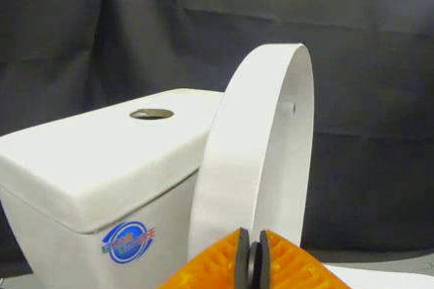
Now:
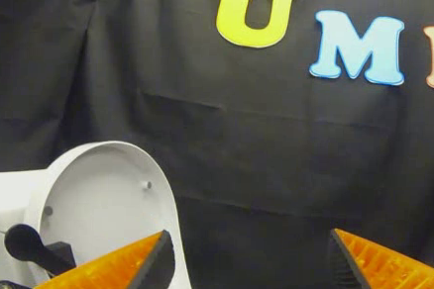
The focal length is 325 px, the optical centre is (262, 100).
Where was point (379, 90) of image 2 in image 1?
out of view
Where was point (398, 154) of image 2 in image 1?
out of view
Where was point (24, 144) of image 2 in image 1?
[52, 86]
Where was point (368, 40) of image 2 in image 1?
out of view
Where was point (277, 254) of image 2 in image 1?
[345, 181]
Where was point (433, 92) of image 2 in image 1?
out of view
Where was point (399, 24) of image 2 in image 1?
out of view
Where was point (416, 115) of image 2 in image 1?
out of view
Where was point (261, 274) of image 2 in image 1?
[327, 203]
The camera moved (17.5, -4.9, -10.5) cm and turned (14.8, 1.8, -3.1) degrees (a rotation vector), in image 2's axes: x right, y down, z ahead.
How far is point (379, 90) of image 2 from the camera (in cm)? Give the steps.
Same point in image 1: out of view, so can't triangulate
Estimated depth ≈ 117.3 cm
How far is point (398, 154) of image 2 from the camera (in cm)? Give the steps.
Same point in image 1: out of view, so can't triangulate
Estimated depth ≈ 112.4 cm
